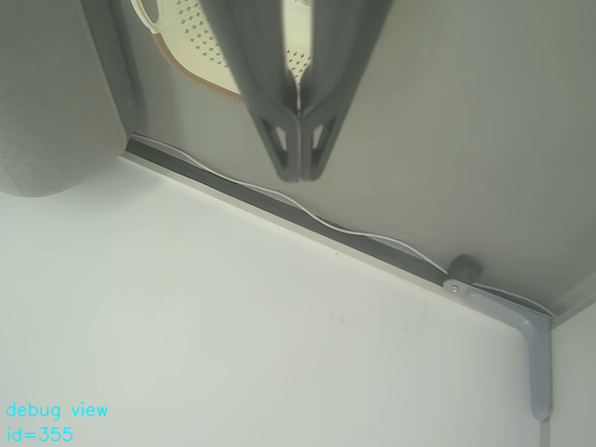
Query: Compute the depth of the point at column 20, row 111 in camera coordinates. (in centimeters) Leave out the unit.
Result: 49.8
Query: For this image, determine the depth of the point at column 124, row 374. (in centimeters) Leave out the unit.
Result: 58.4
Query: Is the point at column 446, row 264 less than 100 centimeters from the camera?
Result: Yes.
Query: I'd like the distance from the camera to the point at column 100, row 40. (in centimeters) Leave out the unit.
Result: 57.3
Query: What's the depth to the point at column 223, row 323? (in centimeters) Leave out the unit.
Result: 65.9
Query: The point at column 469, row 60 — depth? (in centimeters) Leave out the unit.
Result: 45.7
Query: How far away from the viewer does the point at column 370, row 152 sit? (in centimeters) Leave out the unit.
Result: 63.5
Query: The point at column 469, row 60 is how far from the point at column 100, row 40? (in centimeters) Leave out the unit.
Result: 60.3
